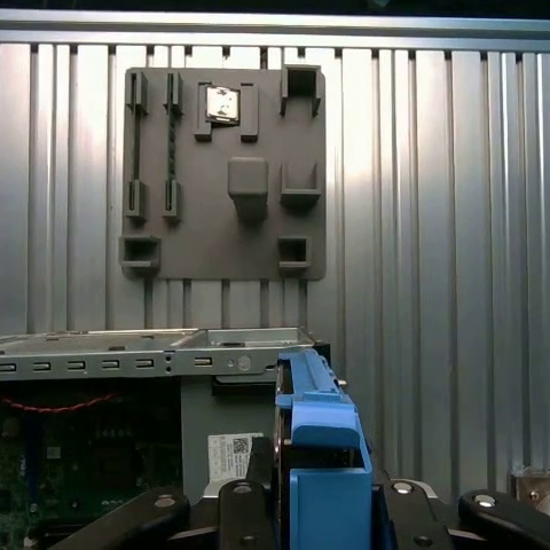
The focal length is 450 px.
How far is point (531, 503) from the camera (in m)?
0.463
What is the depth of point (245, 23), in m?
0.475
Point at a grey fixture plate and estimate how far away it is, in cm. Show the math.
Location: (186, 232)
Edges: (222, 69), (222, 279)
Size in the image = 279 − 69 = 210 px
Real size ≈ 21.6 cm
Depth = focal length × real size / size in the image = 450 × 21.6 / 210 = 46.3 cm
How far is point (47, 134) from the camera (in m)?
0.464
